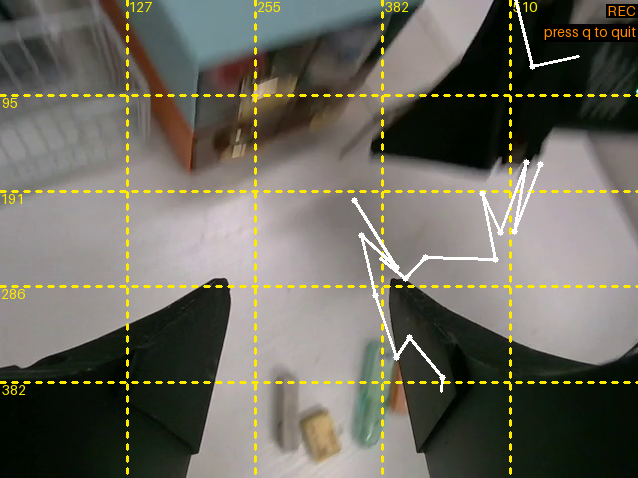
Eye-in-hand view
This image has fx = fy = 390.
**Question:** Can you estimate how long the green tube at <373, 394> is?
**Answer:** Estimated 0.086 m.

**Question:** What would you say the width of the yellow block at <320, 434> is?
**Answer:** It's about 0.027 m across.

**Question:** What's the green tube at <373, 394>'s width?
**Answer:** Something like 0.027 m.

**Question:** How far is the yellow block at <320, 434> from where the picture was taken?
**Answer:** Roughly 0.302 m from the viewpoint.

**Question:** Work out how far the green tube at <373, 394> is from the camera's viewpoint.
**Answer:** About 0.324 m from the camera.

